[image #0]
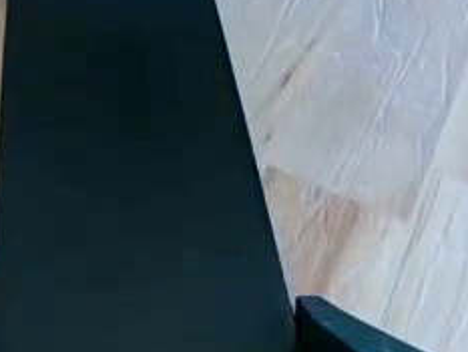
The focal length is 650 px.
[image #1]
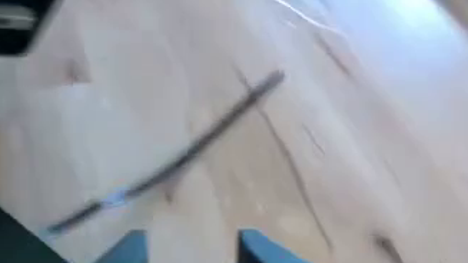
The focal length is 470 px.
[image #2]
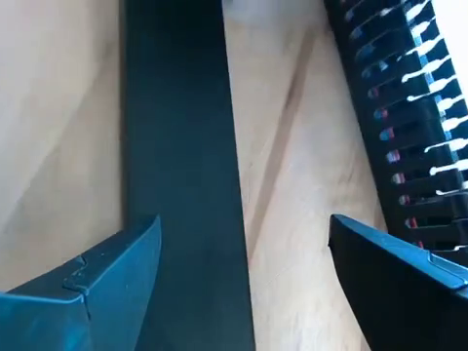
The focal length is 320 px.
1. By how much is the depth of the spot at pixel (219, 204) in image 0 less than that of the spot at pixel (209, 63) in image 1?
18.2cm
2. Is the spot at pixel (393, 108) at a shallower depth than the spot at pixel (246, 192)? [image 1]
no
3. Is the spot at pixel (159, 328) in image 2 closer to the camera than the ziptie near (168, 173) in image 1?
yes
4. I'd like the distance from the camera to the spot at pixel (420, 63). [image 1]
32.7cm
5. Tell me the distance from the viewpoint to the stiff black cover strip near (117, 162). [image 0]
11.5cm
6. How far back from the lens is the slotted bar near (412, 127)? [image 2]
19.8cm
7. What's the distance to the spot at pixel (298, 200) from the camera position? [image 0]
20.5cm
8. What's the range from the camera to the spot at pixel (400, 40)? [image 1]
34.1cm
